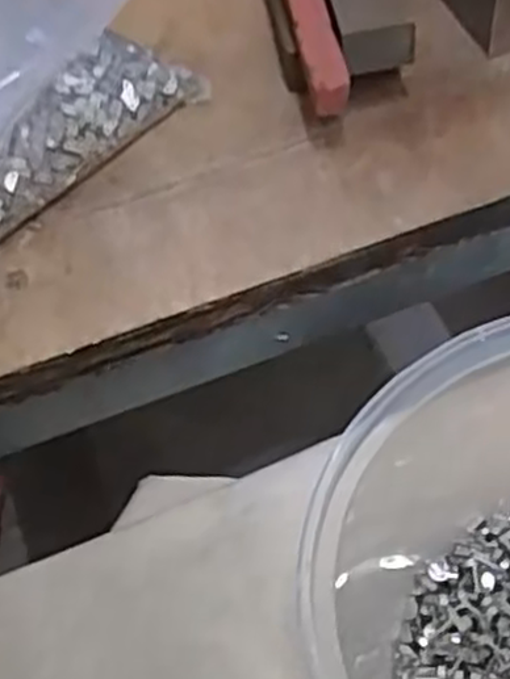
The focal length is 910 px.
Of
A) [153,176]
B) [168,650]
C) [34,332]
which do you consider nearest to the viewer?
[168,650]

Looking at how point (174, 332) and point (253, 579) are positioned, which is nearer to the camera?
point (253, 579)

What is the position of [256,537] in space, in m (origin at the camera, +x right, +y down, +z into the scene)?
(0.000, 0.059, 0.267)

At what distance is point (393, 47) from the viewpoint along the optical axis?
12.38 inches

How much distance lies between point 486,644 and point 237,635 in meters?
0.069

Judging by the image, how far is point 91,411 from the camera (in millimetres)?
337

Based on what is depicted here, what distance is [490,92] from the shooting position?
0.329 metres

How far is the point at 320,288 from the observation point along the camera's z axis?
0.992 feet

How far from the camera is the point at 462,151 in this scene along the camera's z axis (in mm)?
313

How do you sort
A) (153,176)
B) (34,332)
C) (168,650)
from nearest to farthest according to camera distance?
(168,650) → (34,332) → (153,176)

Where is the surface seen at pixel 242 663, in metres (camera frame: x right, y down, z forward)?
(-0.004, 0.089, 0.240)

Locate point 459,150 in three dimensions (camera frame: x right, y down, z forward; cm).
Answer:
(6.7, -6.0, 31.4)

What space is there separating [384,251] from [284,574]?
109mm

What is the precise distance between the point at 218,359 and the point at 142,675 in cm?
13.1

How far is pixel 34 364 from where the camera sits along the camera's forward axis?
28.4 cm

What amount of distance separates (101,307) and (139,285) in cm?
1.4

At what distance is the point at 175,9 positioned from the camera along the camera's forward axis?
1.227ft

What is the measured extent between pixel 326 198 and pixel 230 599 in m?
0.134

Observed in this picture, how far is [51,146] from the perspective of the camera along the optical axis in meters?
0.313

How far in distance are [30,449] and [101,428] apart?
2.8cm

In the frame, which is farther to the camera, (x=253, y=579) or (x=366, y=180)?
(x=366, y=180)

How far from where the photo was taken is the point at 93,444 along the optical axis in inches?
13.68
